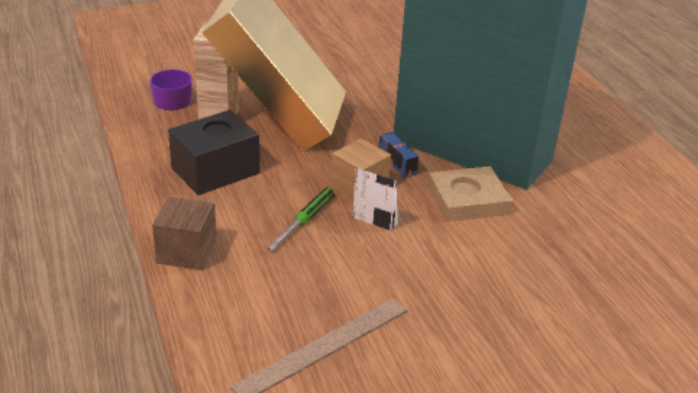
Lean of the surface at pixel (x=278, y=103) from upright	0 degrees
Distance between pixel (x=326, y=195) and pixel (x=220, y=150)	12 cm
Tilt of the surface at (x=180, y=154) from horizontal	89 degrees
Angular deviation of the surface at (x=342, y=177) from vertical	0 degrees
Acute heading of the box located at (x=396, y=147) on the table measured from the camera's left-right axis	60 degrees
